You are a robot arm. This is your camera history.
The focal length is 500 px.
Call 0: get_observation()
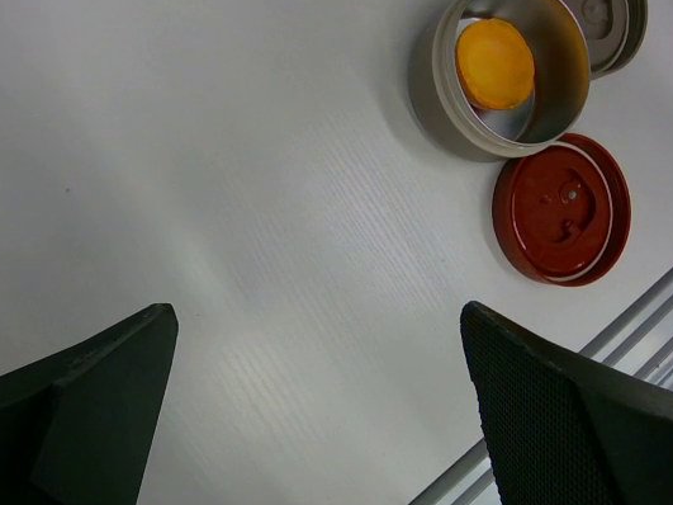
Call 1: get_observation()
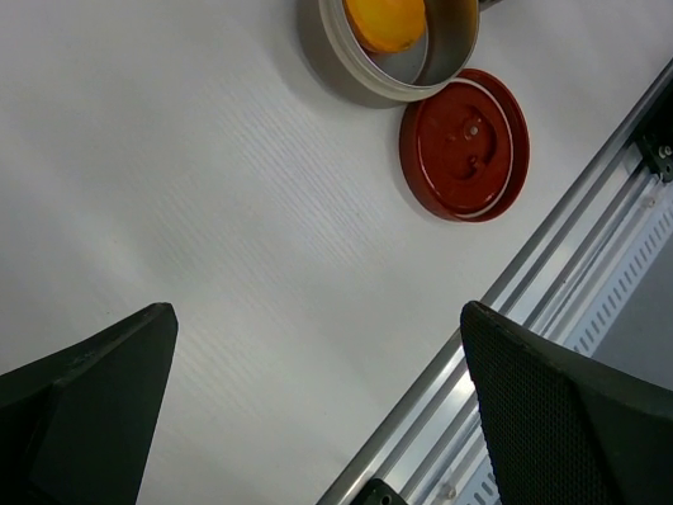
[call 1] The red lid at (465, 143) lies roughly 287 millimetres from the fingertips.
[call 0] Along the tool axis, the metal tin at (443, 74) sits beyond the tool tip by 203 millimetres.
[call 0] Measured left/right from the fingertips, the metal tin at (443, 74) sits 81 millimetres right.
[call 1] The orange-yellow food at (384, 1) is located 255 millimetres from the end effector's fingertips.
